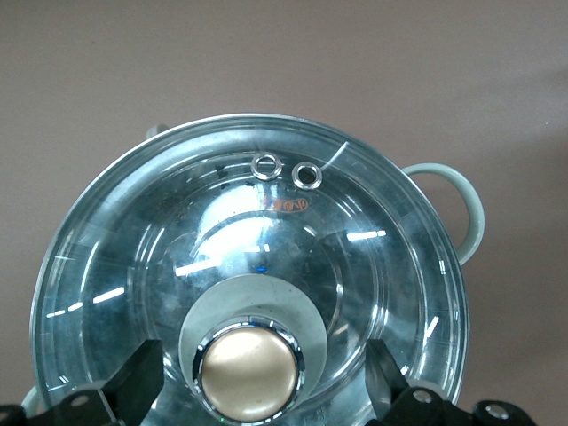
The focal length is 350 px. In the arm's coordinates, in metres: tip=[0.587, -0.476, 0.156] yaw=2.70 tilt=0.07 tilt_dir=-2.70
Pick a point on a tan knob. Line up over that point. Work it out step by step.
Tan knob: at (249, 368)
Where the gripper would land: (265, 346)
Gap right in the image ≈ -0.006 m
Gap up in the image ≈ -0.001 m
Image right, in the arm's axes = (cos(yaw), sin(yaw)) = (cos(2.70), sin(2.70)) = (-0.904, 0.427)
Image up, in the arm's axes = (-sin(yaw), cos(yaw)) = (-0.427, -0.904)
Move = gap right × image right + gap up × image up = -0.006 × (-0.904, 0.427) + (-0.001) × (-0.427, -0.904) = (0.006, -0.002) m
Goal = tip + move = (0.587, -0.476) + (0.006, -0.002) = (0.593, -0.478) m
Length of the move = √(0.006² + (-0.002)²) = 0.006 m
Lined up to begin with (within 0.02 m)? 0.006 < 0.02, so yes
